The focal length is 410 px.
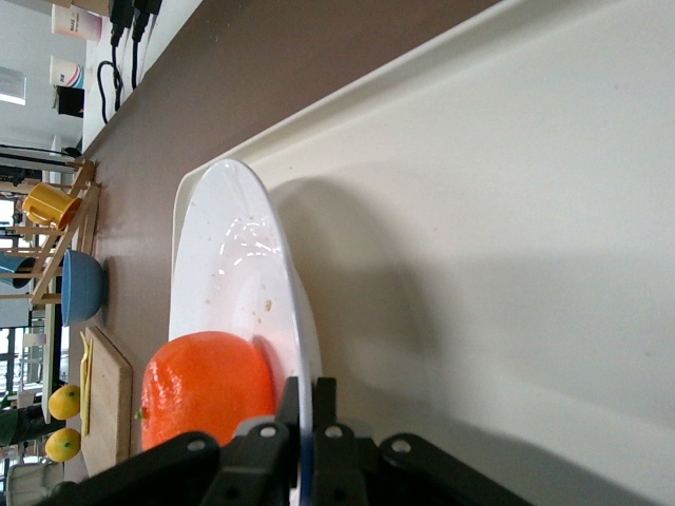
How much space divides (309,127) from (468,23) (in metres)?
0.10

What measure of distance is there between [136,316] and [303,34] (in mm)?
433

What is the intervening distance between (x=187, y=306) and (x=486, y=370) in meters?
0.22

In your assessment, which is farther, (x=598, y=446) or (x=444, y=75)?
(x=444, y=75)

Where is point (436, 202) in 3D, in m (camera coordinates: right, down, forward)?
(0.035, -0.019, 0.150)

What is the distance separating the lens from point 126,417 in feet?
1.76

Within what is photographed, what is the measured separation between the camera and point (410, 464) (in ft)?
0.34

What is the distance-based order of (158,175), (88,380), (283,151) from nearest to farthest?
(283,151) < (158,175) < (88,380)

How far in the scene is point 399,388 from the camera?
6.26 inches

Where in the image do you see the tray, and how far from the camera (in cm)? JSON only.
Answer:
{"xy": [476, 232], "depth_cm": 13.6}

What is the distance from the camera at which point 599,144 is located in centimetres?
10.8

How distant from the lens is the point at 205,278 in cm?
26.7

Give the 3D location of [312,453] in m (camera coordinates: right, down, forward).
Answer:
(-0.008, 0.057, 0.117)

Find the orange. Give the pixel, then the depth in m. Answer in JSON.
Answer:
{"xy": [200, 390], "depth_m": 0.181}

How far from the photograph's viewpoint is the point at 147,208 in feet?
1.64

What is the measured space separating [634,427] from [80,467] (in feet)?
3.49

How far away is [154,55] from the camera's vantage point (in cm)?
50.2

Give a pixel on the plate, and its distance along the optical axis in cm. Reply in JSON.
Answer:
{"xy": [227, 273], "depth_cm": 25.4}

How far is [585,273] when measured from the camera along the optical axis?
4.25 inches

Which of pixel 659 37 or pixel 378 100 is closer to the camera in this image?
pixel 659 37
